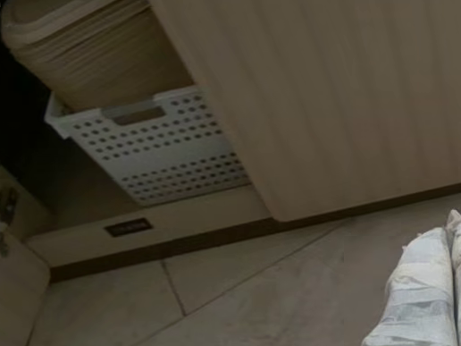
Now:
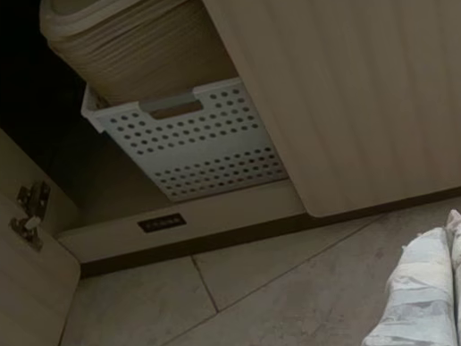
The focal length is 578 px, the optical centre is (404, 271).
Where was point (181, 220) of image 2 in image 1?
[148, 224]
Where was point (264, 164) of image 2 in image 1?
[230, 169]
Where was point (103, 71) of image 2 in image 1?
[65, 78]
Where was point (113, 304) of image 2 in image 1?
[82, 307]
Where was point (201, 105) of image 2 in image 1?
[163, 112]
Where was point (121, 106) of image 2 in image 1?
[84, 113]
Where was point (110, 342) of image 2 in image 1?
out of view
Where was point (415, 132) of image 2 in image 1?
[375, 138]
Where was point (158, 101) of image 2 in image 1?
[121, 107]
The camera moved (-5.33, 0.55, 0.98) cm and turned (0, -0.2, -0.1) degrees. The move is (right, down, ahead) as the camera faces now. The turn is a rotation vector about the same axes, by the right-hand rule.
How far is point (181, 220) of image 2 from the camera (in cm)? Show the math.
In image 1: (148, 224)
Lens distortion: small
Corrected for the turn = (148, 224) rotated by (0, 0.2, 0.1) degrees = (150, 224)
Parallax in x = 150 - 181 = -31 px
Pixels from centre = 150 - 404 = -254 px
Depth = (focal length * move right - pixels from centre * move ahead) / parallax = (578 * (-5.33) - (-254) * 0.98) / (-31) = (-3080.74 - (-248.92)) / (-31) = -2831.82 / (-31) = 91.3 cm
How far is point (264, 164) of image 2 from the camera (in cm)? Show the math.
In image 1: (230, 169)
Lens distortion: small
Corrected for the turn = (230, 169) rotated by (0, 0.2, 0.1) degrees = (232, 169)
Parallax in x = 232 - 264 = -32 px
Pixels from centre = 232 - 404 = -172 px
Depth = (focal length * move right - pixels from centre * move ahead) / parallax = (578 * (-5.33) - (-172) * 0.98) / (-32) = (-3080.74 - (-168.56)) / (-32) = -2912.18 / (-32) = 91.0 cm
